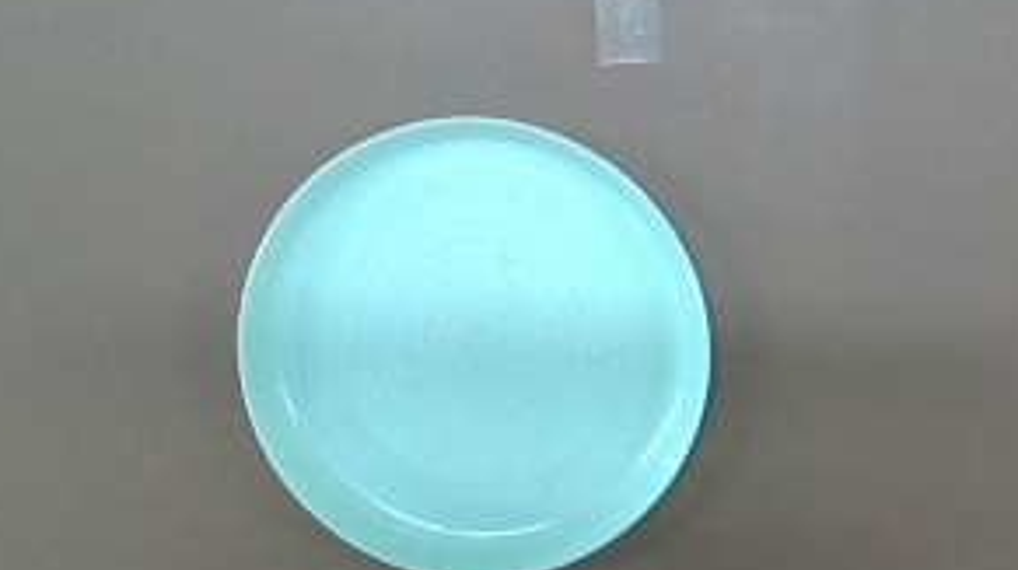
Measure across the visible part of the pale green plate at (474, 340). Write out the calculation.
Actual span ~ 18.4 cm
Edge pixels: (239, 349), (708, 349)
Apparent span = 708 - 239 = 469 px
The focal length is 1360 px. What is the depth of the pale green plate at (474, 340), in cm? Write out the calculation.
Distance = focal length * actual span / apparent span = 1360 * 18.4 / 469 = 53.4 cm
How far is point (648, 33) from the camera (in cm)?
51.9
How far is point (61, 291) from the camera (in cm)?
53.9
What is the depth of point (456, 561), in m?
0.55
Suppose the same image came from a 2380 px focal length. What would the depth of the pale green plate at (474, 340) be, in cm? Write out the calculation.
Distance = focal length * actual span / apparent span = 2380 * 18.4 / 469 = 93.4 cm
